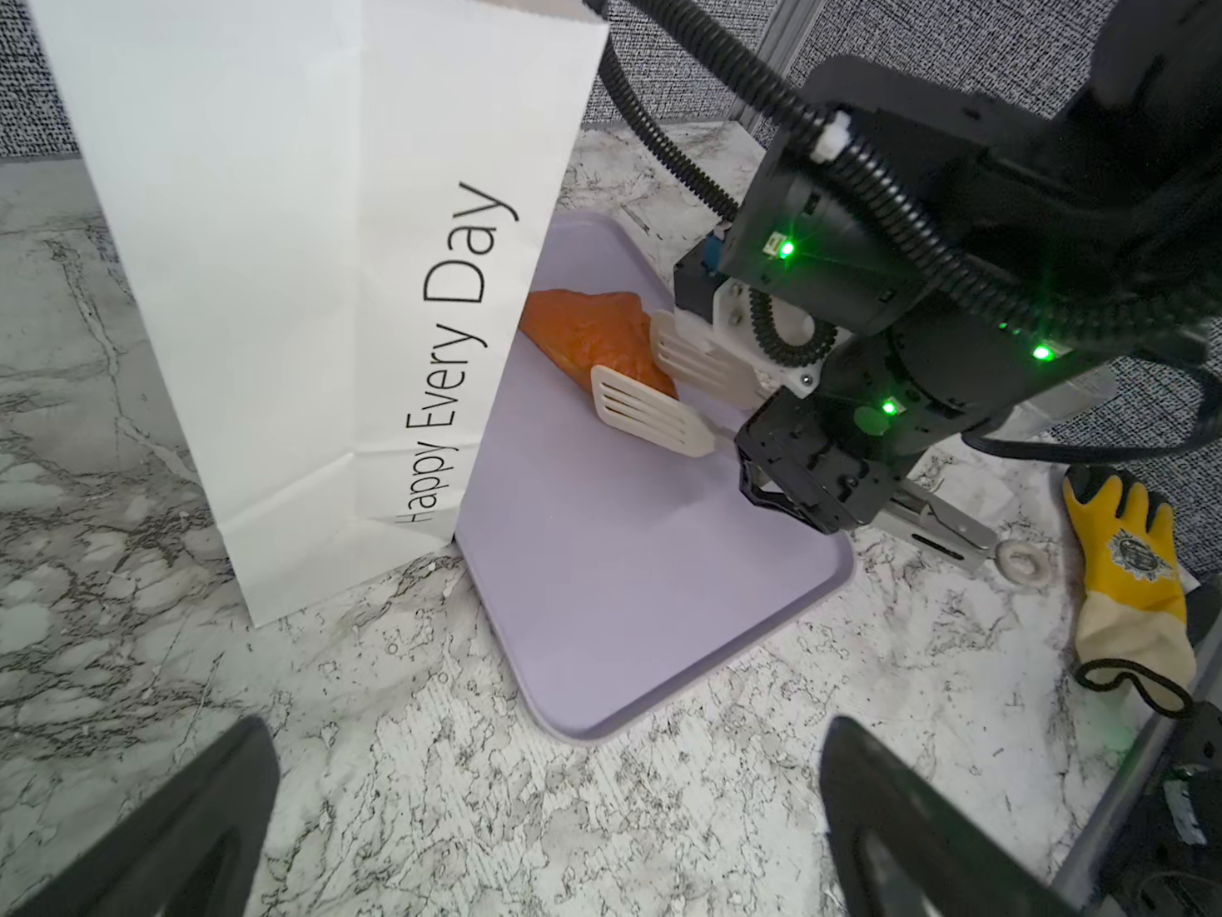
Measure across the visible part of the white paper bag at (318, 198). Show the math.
Physical size ≈ 11.1 cm
Edge pixels: (126, 271), (587, 96)
Size in pixels = √((587 - 126)² + (271 - 96)²) = 493 px
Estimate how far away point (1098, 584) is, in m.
0.44
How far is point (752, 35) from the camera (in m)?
0.73
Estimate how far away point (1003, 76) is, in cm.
57.8
